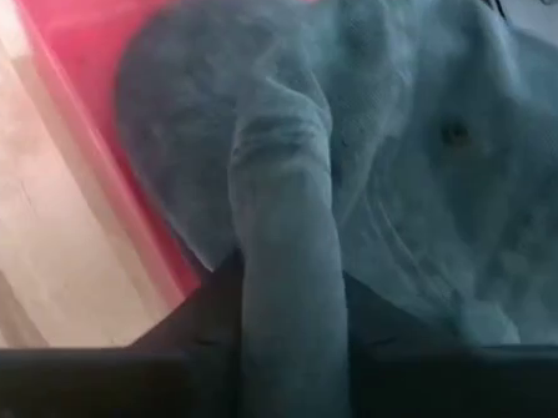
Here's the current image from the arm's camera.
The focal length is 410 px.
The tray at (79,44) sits 15.0 cm from the gripper's fingertips.
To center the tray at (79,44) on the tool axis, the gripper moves 8.6 cm to the left and 5.6 cm up.
